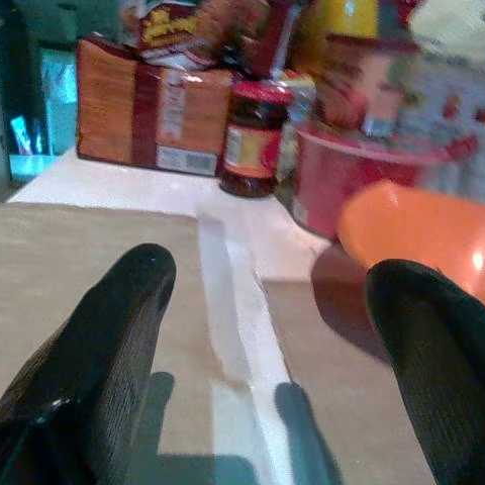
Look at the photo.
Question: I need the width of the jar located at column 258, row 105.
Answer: Around 0.051 m

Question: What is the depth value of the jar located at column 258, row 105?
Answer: Around 0.378 m

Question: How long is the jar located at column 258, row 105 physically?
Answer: Around 0.111 m

